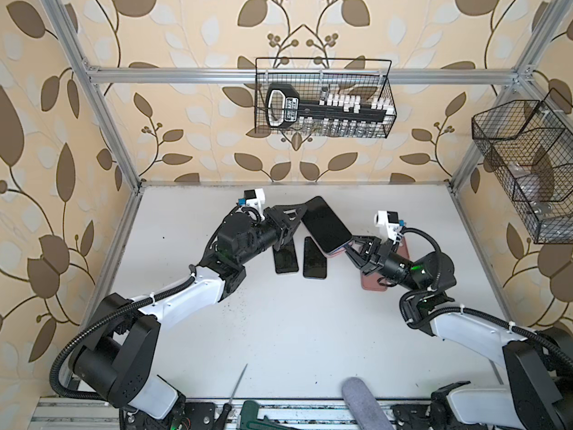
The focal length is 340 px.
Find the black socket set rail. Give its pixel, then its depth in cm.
(284, 105), 84.2 cm
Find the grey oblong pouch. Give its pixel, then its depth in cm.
(365, 411), 73.4 cm
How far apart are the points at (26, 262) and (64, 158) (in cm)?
28.3
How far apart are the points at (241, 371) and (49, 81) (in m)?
0.846
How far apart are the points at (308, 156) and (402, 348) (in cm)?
66.4
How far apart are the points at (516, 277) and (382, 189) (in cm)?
49.0
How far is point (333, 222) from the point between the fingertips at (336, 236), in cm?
3.3
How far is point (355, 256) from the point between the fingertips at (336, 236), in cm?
5.9
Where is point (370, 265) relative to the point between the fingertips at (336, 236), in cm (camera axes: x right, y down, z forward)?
5.9, 5.5, -5.1
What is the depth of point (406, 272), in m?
0.687
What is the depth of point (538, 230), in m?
0.659
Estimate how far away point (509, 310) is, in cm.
96.7
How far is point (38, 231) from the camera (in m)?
0.776
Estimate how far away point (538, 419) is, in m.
0.436
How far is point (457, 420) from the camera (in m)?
0.631
